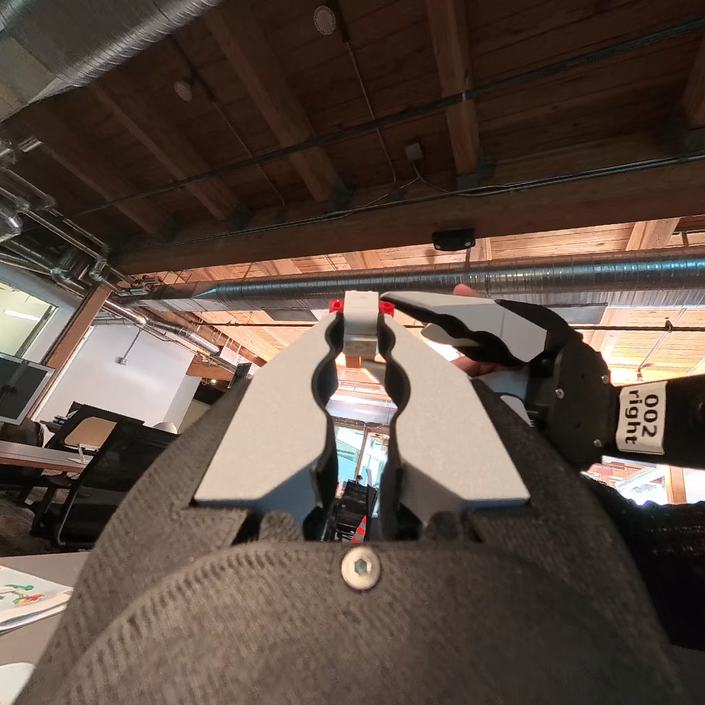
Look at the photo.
Q1. Range to the spot at pixel 33,546? In feet, please. Roughly is fine. Number only.
A1. 8

Q2. In three-dimensional space, how far apart are the spot at pixel 384,238 and the spot at pixel 7,383? In feet, please. Roughly is fine. Number only.
A2. 8

Q3. Measure the spot at pixel 571,145 to the spot at pixel 540,250, straight line. In feet, please. Roughly is fine. Number only.
A3. 3

Q4. Which is farther away in this picture, the spot at pixel 384,238 or the spot at pixel 510,234?
A4. spot at pixel 384,238

